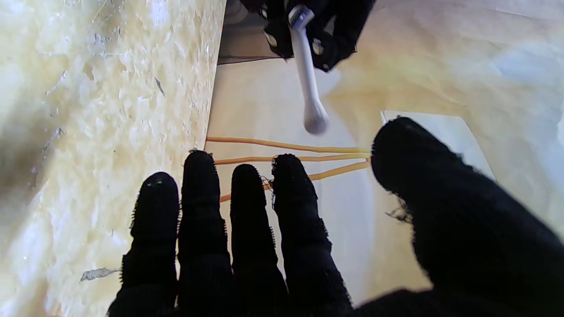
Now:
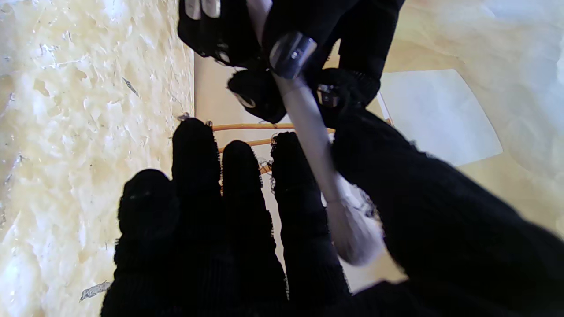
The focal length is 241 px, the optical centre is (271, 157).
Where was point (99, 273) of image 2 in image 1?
[101, 258]
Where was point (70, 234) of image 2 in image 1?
[84, 213]
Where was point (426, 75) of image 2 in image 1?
[433, 118]
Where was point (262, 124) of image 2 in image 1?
[271, 142]
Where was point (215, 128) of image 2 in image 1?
[226, 139]
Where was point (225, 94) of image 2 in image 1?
[240, 109]
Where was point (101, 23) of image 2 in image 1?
[146, 25]
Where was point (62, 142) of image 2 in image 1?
[95, 124]
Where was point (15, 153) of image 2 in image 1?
[56, 125]
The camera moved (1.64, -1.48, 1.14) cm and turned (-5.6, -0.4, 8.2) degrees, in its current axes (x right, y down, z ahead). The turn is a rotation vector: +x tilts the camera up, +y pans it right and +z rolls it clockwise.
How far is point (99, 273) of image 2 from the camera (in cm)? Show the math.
Same point in image 1: (101, 258)
Lens distortion: small
With the camera's turn undone = (101, 258) rotated by (5.6, 0.4, -8.2) degrees = (124, 253)
Disparity in x = 124 - 99 = 25 px
Pixels from centre = 124 - 271 = -147 px
Depth = (focal length * move right - pixels from centre * move ahead) / disparity = (241 * 1.64 - (-147) * 1.14) / 25 = (395.24 - (-167.58)) / 25 = 562.82 / 25 = 22.5 cm
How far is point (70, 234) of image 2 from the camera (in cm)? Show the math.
Same point in image 1: (84, 213)
Lens distortion: small
With the camera's turn undone = (84, 213) rotated by (5.6, 0.4, -8.2) degrees = (99, 214)
Disparity in x = 99 - 70 = 29 px
Pixels from centre = 99 - 271 = -172 px
Depth = (focal length * move right - pixels from centre * move ahead) / disparity = (241 * 1.64 - (-172) * 1.14) / 29 = (395.24 - (-196.08)) / 29 = 591.32 / 29 = 20.4 cm
